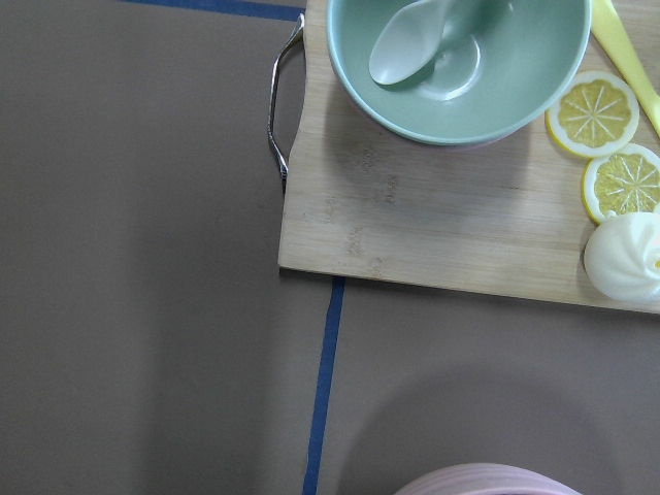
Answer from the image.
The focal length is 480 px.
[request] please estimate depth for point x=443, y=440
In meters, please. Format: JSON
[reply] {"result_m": 0.337}
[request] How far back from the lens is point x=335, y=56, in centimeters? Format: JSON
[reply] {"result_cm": 25.7}
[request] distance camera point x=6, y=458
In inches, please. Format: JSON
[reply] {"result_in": 13.7}
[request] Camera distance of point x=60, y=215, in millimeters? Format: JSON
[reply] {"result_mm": 343}
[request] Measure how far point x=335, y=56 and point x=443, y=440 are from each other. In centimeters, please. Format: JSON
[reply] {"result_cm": 26.5}
